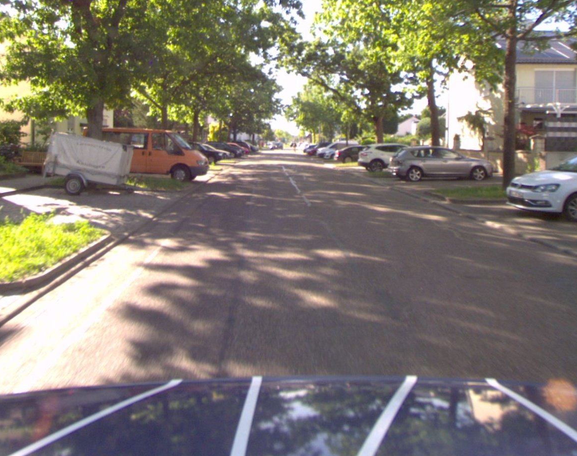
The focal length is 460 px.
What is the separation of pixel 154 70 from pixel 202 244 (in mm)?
8239

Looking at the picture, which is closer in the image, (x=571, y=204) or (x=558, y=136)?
(x=571, y=204)

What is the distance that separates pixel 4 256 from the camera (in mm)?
5815

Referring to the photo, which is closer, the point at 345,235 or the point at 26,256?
the point at 26,256

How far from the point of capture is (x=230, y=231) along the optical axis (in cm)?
876

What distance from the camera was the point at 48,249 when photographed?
21.0 ft

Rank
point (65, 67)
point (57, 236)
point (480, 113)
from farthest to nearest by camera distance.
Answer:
1. point (480, 113)
2. point (65, 67)
3. point (57, 236)

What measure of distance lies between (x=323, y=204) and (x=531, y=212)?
498cm

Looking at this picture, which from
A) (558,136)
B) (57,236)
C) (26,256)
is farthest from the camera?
(558,136)

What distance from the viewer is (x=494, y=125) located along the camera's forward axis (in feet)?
92.9

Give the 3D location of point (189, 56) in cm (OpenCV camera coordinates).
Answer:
(-397, -672, 1691)

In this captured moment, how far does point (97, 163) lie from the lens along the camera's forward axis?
40.3 feet

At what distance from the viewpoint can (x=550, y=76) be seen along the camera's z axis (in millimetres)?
26710

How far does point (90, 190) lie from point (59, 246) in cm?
769

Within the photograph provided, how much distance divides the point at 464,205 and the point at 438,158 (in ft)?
23.9

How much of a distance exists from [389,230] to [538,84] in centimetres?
2316

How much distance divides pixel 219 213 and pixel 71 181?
4.51m

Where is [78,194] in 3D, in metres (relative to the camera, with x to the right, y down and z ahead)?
(-5.84, -0.93, 12.28)

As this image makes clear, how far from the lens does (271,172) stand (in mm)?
24378

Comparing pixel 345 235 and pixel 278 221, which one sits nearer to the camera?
pixel 345 235

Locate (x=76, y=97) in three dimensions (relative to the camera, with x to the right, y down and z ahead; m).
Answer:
(-7.46, -4.51, 14.95)

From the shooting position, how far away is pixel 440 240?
850cm

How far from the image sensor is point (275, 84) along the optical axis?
203 feet
